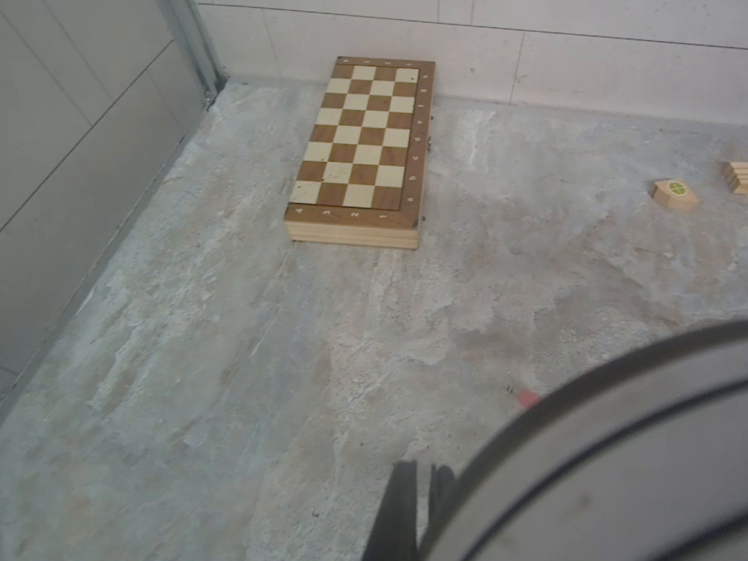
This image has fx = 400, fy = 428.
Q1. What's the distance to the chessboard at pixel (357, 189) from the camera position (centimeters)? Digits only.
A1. 37

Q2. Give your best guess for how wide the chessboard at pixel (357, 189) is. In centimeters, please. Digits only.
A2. 12

